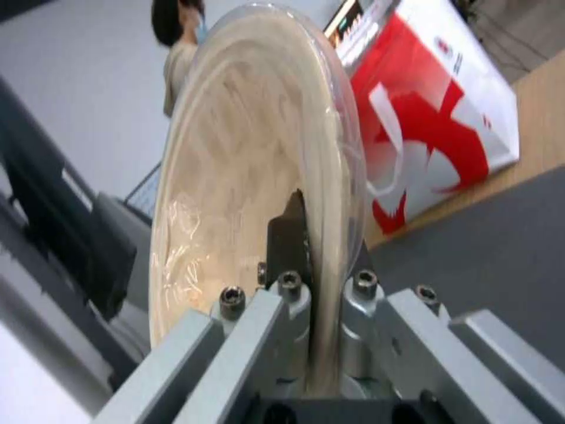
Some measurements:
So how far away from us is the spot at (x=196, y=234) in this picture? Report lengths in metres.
0.189 m
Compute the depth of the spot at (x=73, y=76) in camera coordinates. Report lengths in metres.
2.734 m
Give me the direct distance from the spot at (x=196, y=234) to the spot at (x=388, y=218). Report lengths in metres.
0.550 m
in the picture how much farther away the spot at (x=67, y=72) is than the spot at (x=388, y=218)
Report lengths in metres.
2.066 m
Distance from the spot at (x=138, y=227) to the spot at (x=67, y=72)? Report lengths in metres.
2.080 m
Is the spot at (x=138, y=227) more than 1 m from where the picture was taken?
Yes
